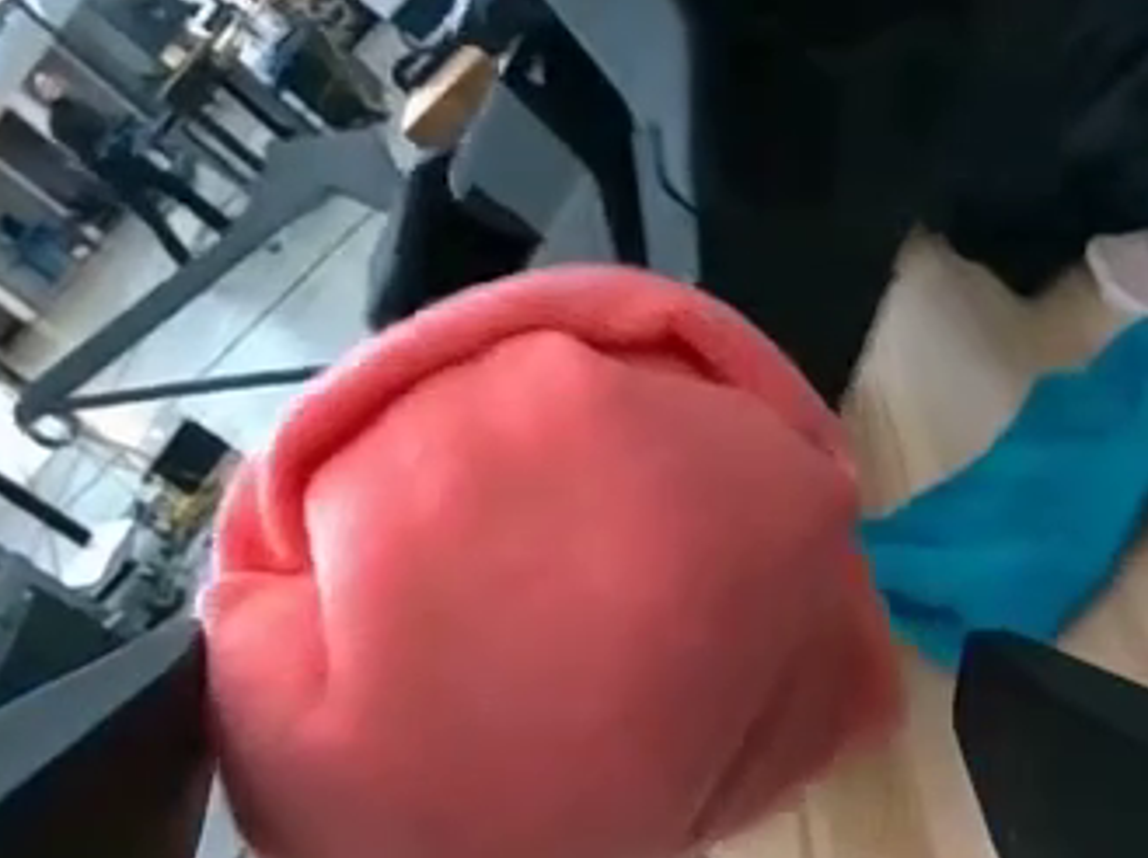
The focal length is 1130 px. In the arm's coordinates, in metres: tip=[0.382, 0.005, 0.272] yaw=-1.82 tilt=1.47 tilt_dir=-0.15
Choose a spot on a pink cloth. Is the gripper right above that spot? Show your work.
Pink cloth: pixel (553, 577)
Where the gripper would land: (612, 699)
Gap right in the picture ≈ 0.009 m (as if seen from straight overhead; perspective puts the point's pixel left of the landing spot)
Gap up in the picture ≈ -0.009 m (as if seen from straight overhead; perspective puts the point's pixel above the landing spot)
Picture right, in the arm's axes = (cos(yaw), sin(yaw)) = (cos(-1.82), sin(-1.82)) = (-0.247, -0.969)
Picture up, in the arm's axes = (-sin(yaw), cos(yaw)) = (0.969, -0.247)
Move = gap right × picture right + gap up × picture up = 0.009 × (-0.247, -0.969) + (-0.009) × (0.969, -0.247) = (-0.011, -0.006) m
New position = tip + move = (0.382, 0.005) + (-0.011, -0.006) = (0.371, -0.001) m
Distance to move = √((-0.011)² + (-0.006)²) = 0.013 m
Lined up (within 0.02 m)? 0.013 < 0.02, so yes
